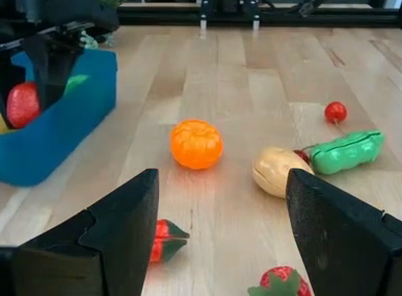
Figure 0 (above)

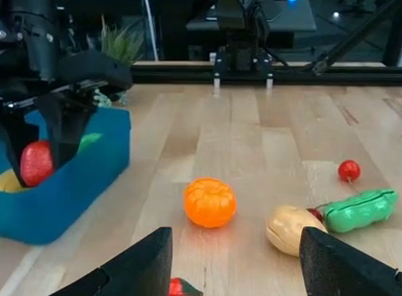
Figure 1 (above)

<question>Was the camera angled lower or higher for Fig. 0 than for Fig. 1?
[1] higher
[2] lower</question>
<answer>2</answer>
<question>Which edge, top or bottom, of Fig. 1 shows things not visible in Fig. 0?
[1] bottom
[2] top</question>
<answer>2</answer>
